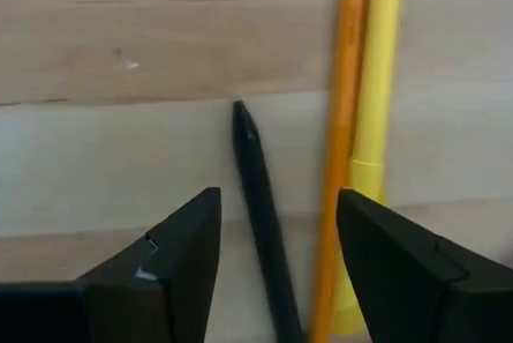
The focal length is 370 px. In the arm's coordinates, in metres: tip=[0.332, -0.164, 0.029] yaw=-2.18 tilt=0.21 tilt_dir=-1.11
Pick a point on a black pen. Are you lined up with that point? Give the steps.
Black pen: pixel (246, 136)
Spot straight below the gripper: (270, 187)
Offset right in the picture: about -0.008 m
Offset up in the picture: about 0.018 m
Picture right, in the arm's axes = (cos(yaw), sin(yaw)) = (cos(-2.18), sin(-2.18)) = (-0.572, -0.820)
Picture up, in the arm's axes = (-sin(yaw), cos(yaw)) = (0.820, -0.572)
Move = offset right * picture right + offset up * picture up = -0.008 * (-0.572, -0.820) + 0.018 * (0.820, -0.572) = (0.019, -0.004) m
New position = tip + move = (0.332, -0.164) + (0.019, -0.004) = (0.351, -0.168) m
Distance to move = sqrt(0.019^2 + (-0.004)^2) = 0.019 m
Lined up (within 0.02 m)? 0.019 < 0.02, so yes
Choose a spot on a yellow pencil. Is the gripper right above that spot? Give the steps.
Yellow pencil: pixel (382, 31)
Spot straight below the gripper: (270, 187)
Offset right in the picture: about 0.036 m
Offset up in the picture: about 0.052 m
Picture right, in the arm's axes = (cos(yaw), sin(yaw)) = (cos(-2.18), sin(-2.18)) = (-0.572, -0.820)
Picture up, in the arm's axes = (-sin(yaw), cos(yaw)) = (0.820, -0.572)
Move = offset right * picture right + offset up * picture up = 0.036 * (-0.572, -0.820) + 0.052 * (0.820, -0.572) = (0.022, -0.059) m
New position = tip + move = (0.332, -0.164) + (0.022, -0.059) = (0.354, -0.223) m
Distance to move = sqrt(0.022^2 + (-0.059)^2) = 0.063 m
Lined up (within 0.02 m)? 0.063 >= 0.02, so no
